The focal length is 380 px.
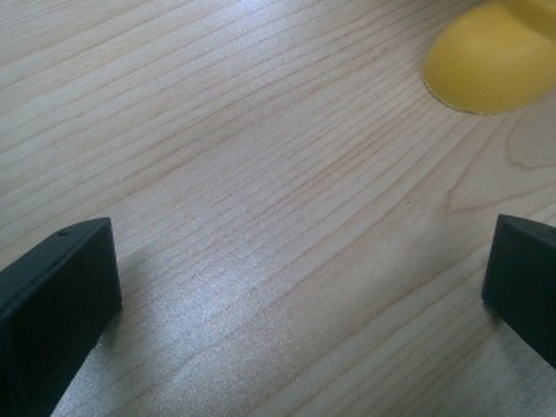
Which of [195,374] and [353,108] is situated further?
[353,108]

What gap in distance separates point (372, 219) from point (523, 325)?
43 millimetres

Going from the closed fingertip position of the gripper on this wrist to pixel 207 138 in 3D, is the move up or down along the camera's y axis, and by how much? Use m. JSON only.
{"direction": "up", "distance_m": 0.030}

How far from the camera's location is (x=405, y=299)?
10.0 centimetres

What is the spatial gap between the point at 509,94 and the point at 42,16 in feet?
0.559

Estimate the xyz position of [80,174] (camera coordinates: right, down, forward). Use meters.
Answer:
(-0.060, -0.010, 0.112)

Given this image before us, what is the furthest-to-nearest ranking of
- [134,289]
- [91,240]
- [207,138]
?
[207,138]
[134,289]
[91,240]

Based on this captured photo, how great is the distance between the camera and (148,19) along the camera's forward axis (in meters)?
0.143

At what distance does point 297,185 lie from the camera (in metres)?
0.113

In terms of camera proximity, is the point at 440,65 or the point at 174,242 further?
the point at 440,65

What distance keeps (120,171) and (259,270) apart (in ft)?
0.173

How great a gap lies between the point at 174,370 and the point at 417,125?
0.102 metres

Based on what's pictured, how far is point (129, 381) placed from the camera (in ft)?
0.290

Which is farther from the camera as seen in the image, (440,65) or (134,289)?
(440,65)

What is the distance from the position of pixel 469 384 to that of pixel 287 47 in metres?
0.119

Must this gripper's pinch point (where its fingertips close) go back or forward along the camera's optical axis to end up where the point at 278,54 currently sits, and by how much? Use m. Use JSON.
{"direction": "forward", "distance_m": 0.022}

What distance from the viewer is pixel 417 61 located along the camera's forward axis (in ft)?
0.449

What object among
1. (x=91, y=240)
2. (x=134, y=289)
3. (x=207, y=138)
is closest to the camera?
(x=91, y=240)

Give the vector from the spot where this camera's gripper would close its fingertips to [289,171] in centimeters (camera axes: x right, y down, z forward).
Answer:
(-0.1, -1.9, 0.2)

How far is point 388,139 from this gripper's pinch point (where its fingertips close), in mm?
43

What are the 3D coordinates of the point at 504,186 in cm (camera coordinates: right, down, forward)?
(6.8, -0.7, 11.5)

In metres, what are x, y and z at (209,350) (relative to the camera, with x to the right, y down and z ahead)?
(-0.017, 0.035, 0.092)

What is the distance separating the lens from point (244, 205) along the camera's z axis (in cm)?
11.0

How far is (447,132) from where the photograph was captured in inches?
4.86

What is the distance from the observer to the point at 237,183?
4.45 inches

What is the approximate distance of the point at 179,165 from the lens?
11.5 centimetres
